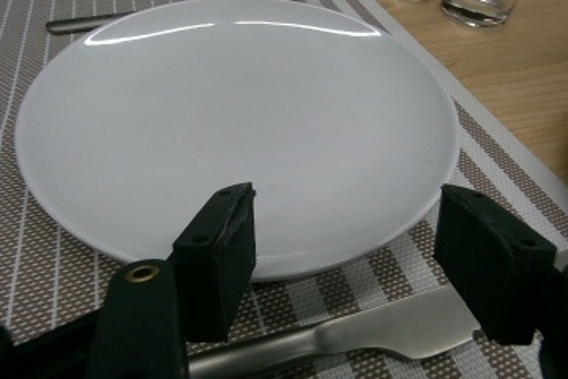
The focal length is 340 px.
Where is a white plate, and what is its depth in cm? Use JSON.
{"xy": [231, 119], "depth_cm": 21.8}
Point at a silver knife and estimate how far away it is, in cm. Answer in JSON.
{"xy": [373, 332], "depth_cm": 12.9}
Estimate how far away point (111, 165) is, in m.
0.159
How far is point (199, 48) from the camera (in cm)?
23.8
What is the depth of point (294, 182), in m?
0.188
